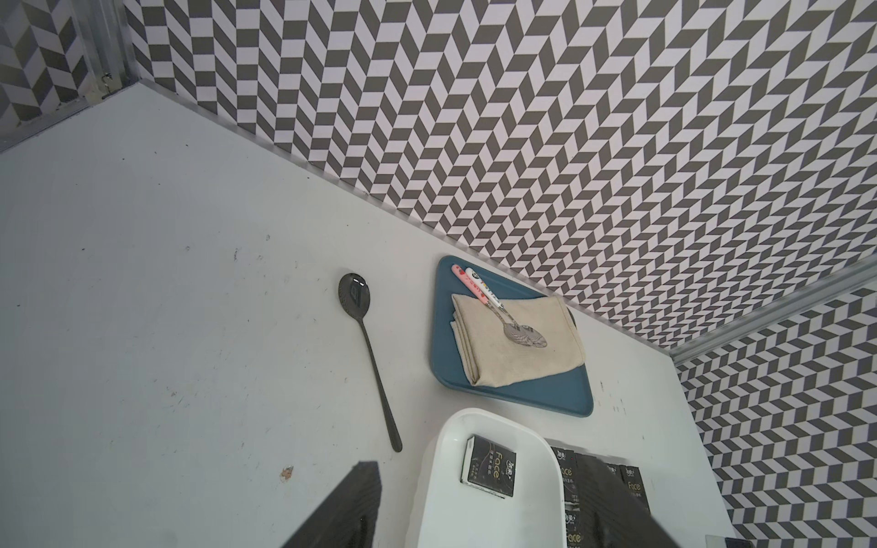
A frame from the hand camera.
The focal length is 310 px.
To pick up the packet there, how wide is it across? Measure in cm. Reply in plain English.
Width-wise, the packet there comes in at 6.7 cm.
What is the distance between the camera and the packet there? Measure in cm. Reply in plain English.
In this image, the depth of the packet there is roughly 36.0 cm.
